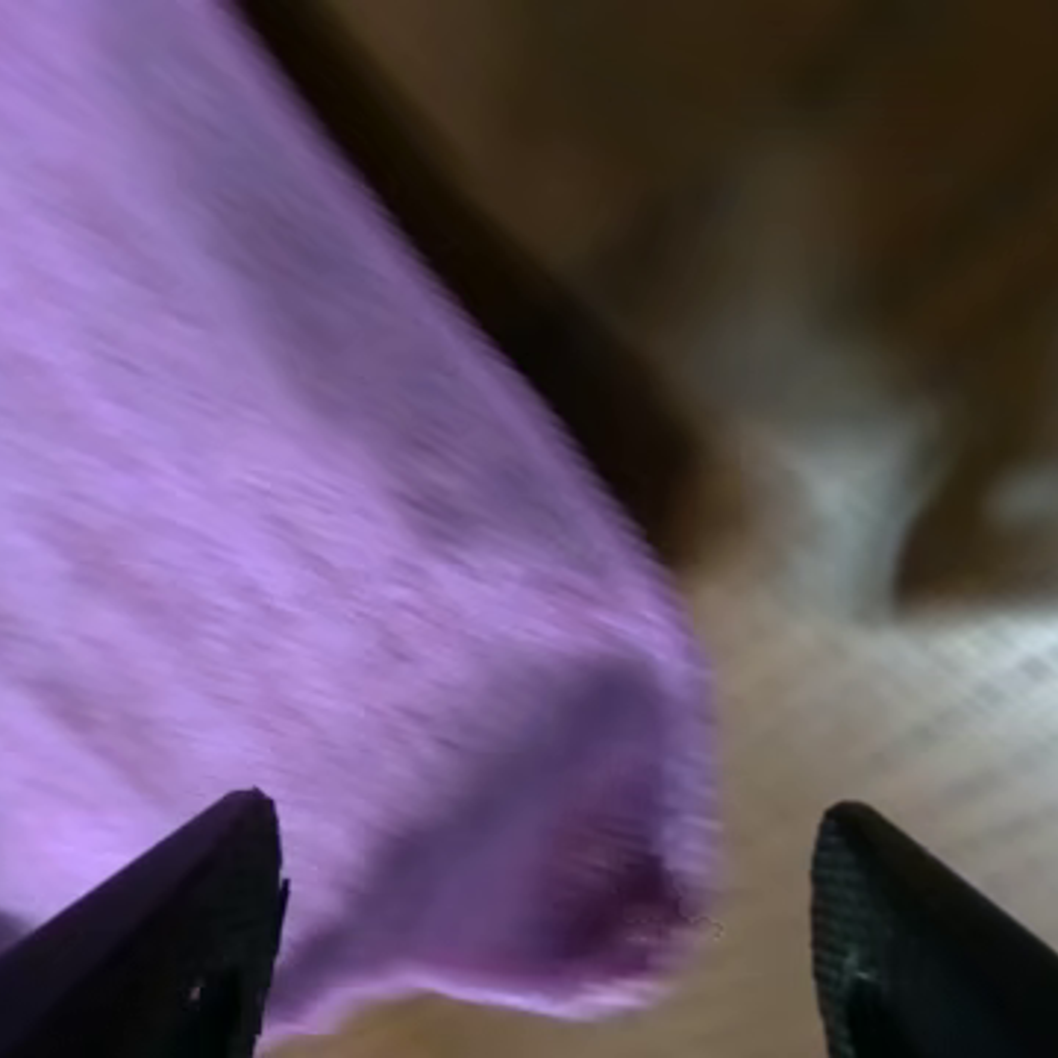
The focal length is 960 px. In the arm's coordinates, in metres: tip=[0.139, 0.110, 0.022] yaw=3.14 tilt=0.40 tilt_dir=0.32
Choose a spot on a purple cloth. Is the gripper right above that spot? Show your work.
Purple cloth: pixel (119, 530)
Spot straight below the gripper: (624, 710)
Error right in the picture ≈ -0.087 m
Error up in the picture ≈ 0.000 m
Picture right, in the arm's axes = (cos(yaw), sin(yaw)) = (cos(3.14), sin(3.14)) = (-1.000, 0.002)
Picture up, in the arm's axes = (-sin(yaw), cos(yaw)) = (-0.002, -1.000)
Move = error right × picture right + error up × picture up = -0.087 × (-1.000, 0.002) + 0.000 × (-0.002, -1.000) = (0.087, 0.000) m
Target = tip + move = (0.139, 0.110) + (0.087, 0.000) = (0.226, 0.110) m
Distance to move = √(0.087² + 0.000²) = 0.087 m
Lined up (within 0.02 m)? 0.087 ≥ 0.02, so no
